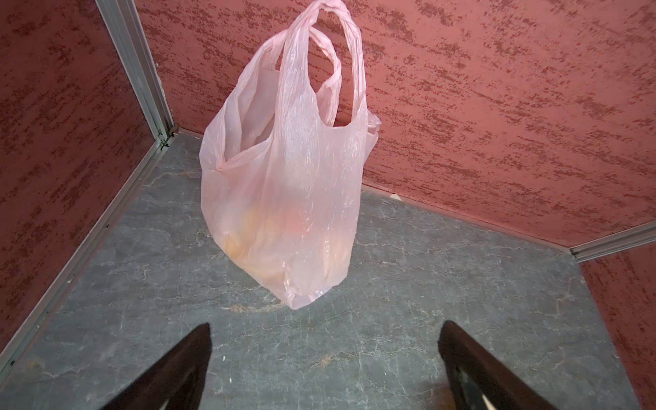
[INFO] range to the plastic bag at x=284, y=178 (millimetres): 258
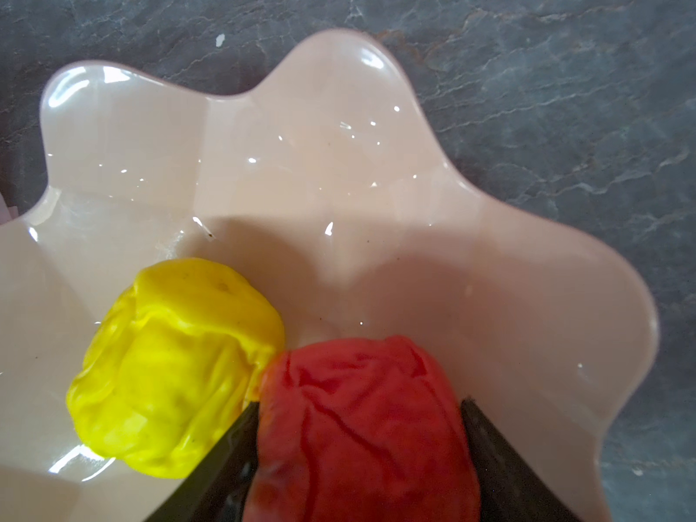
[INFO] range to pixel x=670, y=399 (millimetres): 123
